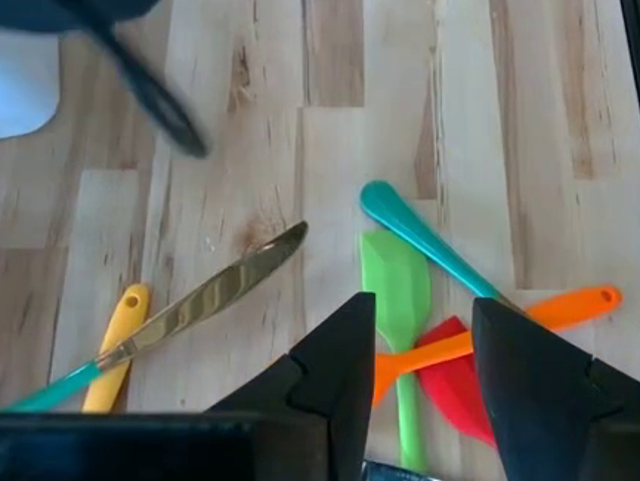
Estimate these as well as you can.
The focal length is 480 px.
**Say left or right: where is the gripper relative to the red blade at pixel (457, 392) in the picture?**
left

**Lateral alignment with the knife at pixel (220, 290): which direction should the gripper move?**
left

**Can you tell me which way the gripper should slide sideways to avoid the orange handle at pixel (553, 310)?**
left

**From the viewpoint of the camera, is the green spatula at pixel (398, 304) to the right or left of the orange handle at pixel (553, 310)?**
left

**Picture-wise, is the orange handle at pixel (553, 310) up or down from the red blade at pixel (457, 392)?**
up

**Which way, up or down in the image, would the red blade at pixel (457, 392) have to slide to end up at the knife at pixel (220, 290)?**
up

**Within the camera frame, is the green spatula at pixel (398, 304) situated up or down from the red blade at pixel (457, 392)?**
up

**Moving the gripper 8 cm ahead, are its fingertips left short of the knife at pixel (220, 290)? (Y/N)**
Y

